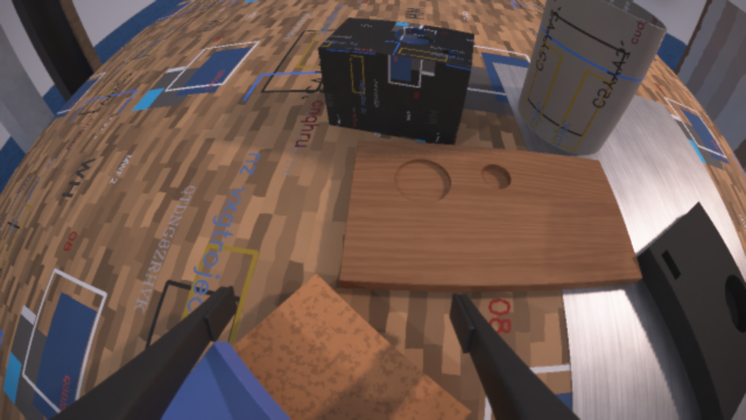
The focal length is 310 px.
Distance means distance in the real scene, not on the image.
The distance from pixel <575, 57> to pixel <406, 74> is 117 mm.
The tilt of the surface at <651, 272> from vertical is 0 deg.
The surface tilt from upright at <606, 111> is 2 deg.
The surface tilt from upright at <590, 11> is 0 deg.
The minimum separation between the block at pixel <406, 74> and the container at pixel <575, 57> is 52 mm.
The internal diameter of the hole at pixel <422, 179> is 35 mm.
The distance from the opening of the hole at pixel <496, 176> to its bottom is 6 mm.
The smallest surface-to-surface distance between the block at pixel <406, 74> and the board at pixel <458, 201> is 7 mm.
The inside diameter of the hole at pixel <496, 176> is 21 mm.
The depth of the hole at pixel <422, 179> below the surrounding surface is 3 mm.
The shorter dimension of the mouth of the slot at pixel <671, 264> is 10 mm.
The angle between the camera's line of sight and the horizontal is 56 deg.
